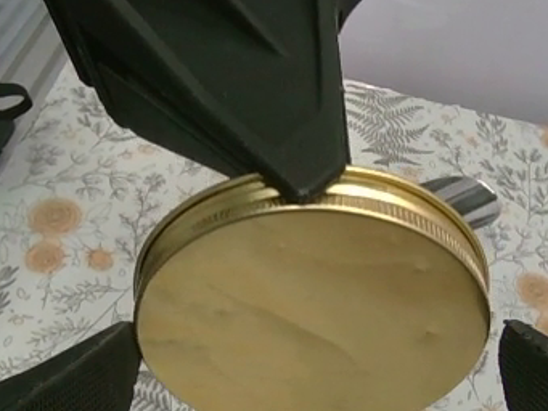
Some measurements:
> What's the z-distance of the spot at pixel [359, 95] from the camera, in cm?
Around 68.2 centimeters
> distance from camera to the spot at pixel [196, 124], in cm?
Around 14.1 centimeters
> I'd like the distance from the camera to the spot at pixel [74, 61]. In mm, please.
Around 182 millimeters
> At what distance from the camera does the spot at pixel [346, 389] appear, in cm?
Around 15.7 centimeters
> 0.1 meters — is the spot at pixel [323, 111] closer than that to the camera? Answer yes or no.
No
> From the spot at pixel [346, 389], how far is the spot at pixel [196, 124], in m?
Around 0.075 meters
